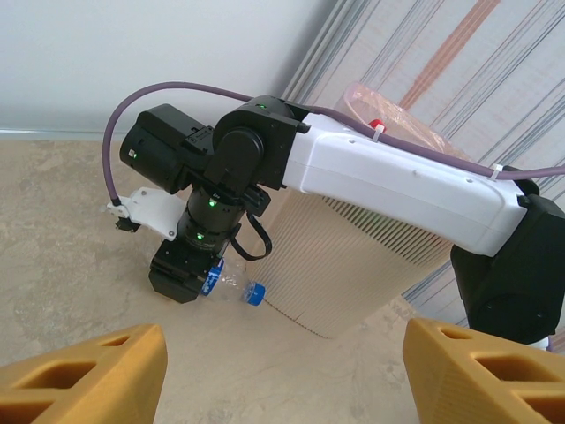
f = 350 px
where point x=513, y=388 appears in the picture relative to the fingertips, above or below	below
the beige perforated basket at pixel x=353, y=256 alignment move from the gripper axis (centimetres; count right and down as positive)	[9, 18]
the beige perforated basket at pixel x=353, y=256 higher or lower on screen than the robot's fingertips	higher
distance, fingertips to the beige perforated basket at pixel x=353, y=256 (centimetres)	36
